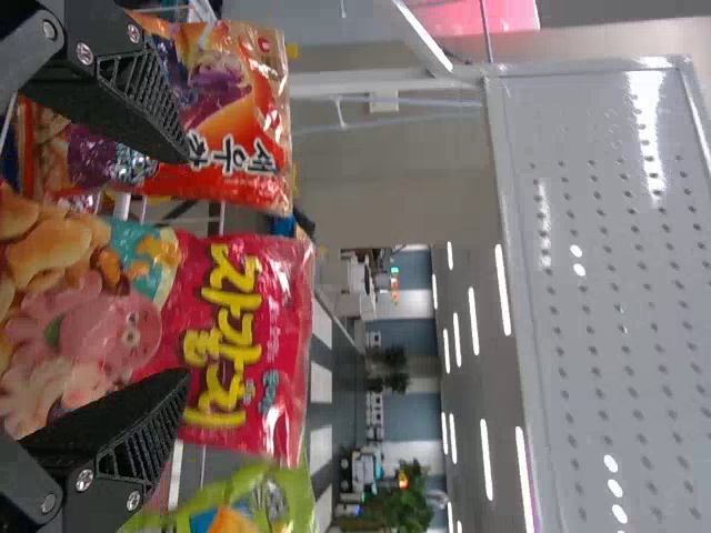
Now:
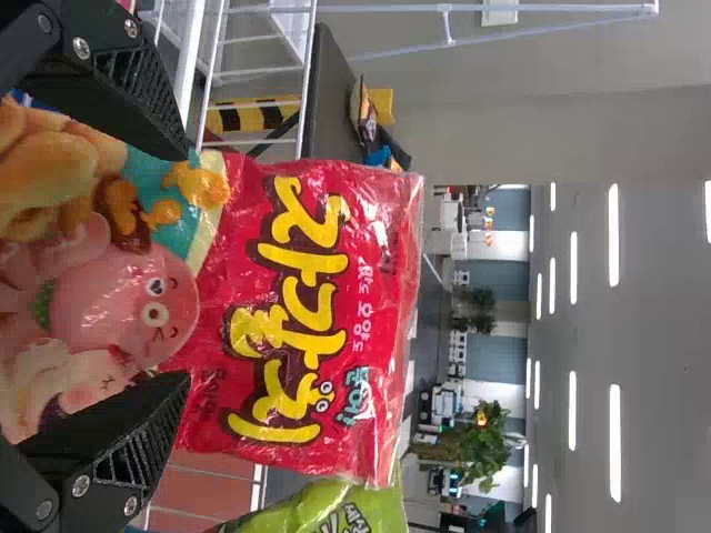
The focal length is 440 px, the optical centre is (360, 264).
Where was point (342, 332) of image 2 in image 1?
[259, 347]
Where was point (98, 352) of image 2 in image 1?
[91, 364]
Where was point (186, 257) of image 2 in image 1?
[153, 298]
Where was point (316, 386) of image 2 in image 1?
[242, 384]
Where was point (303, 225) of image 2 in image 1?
[231, 276]
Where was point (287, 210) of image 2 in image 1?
[219, 266]
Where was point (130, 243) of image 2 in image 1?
[116, 289]
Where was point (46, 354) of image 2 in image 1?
[53, 368]
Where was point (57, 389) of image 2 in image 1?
[60, 392]
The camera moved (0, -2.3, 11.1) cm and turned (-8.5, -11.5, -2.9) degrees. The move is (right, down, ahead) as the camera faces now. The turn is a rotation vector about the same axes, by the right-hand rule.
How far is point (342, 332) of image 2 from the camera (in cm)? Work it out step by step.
Same point in image 1: (259, 347)
Lens distortion: small
With the camera's turn undone = (259, 347) rotated by (8.5, 11.5, 2.9) degrees = (348, 277)
Shift in y = 277 - 332 = -55 px
Pixels from centre = 277 - 264 = 13 px
Depth = (focal length × move down - pixels from centre × move ahead) / shift = (440 × (-2.3) - 13 × 11.1) / (-55) = (-1012 - 144.3) / (-55) = -1156.3 / (-55) = 21.0 cm
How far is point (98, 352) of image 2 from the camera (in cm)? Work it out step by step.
Same point in image 1: (91, 364)
Lens distortion: small
With the camera's turn undone = (91, 364) rotated by (8.5, 11.5, 2.9) degrees = (202, 281)
Shift in x = 202 - 98 = 104 px
Pixels from centre = 202 - 360 = -158 px
Depth = (focal length × move right - pixels from centre × move ahead) / shift = (440 × 0 - (-158) × 11.1) / 104 = (0 - (-1753.8)) / 104 = 1753.8 / 104 = 16.9 cm
